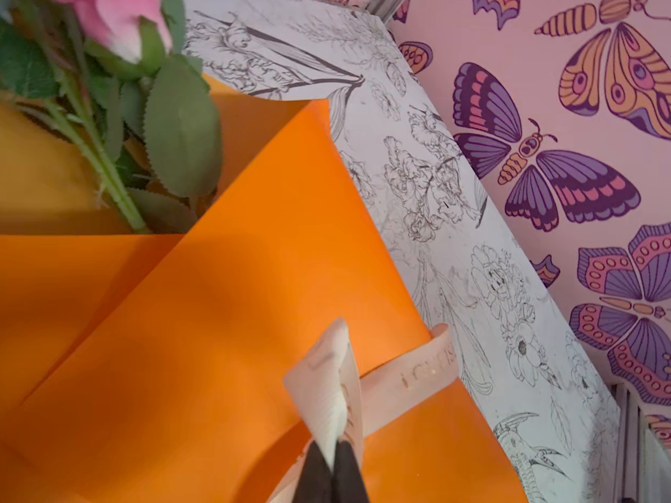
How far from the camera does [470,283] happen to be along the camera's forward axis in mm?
441

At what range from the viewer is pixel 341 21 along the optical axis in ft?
1.707

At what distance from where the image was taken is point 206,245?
167 mm

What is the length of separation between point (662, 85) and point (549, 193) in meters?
0.178

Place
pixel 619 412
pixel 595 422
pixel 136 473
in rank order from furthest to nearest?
pixel 619 412, pixel 595 422, pixel 136 473

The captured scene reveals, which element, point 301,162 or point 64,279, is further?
point 301,162

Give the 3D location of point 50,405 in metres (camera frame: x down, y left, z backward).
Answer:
(0.054, 0.107, -0.133)

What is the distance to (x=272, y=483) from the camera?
0.156 meters

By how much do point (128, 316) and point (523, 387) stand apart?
0.420 meters

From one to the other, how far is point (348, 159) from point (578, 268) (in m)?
0.452

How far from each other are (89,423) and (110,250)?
6.8cm

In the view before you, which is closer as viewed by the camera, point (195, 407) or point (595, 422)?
point (195, 407)

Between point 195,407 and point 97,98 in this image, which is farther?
point 97,98

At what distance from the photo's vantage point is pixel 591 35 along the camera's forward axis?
50.5 centimetres

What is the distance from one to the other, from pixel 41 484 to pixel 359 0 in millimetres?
699

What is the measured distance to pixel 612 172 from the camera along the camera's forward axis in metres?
0.535

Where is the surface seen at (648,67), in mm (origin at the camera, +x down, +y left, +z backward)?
(-224, -407, -481)

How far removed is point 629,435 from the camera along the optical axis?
21.20 inches

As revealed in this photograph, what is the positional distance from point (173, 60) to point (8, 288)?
0.436 feet

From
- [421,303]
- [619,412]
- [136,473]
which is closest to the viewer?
[136,473]

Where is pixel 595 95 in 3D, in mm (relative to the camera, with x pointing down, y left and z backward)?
(-207, -369, -522)

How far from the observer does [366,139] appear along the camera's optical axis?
1.413 feet

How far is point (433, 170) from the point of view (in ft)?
1.661
